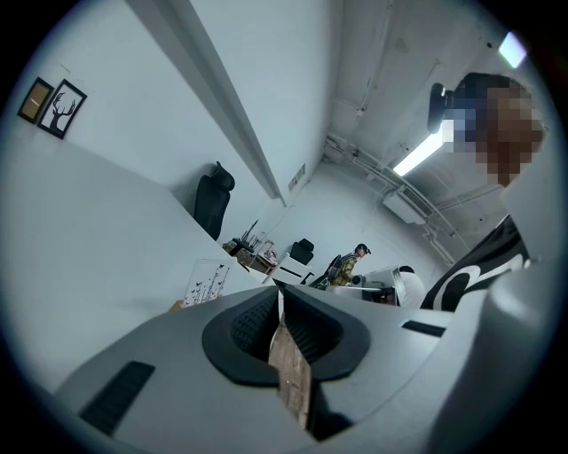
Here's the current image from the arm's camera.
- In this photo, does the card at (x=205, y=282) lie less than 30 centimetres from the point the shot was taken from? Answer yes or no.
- Yes.
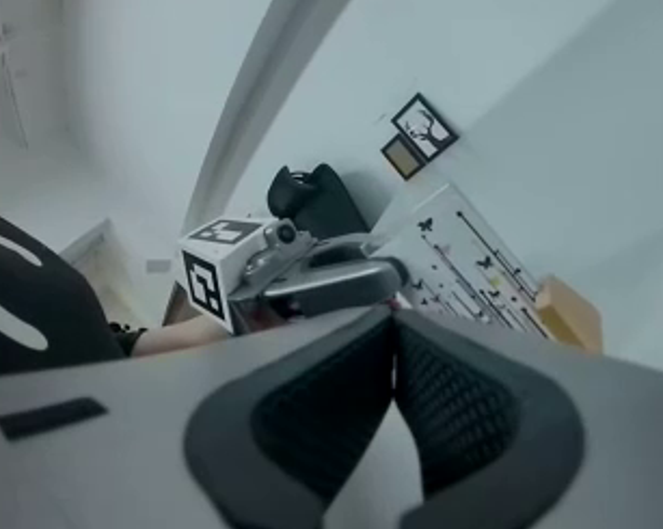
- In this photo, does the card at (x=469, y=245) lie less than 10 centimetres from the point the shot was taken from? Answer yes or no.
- No.
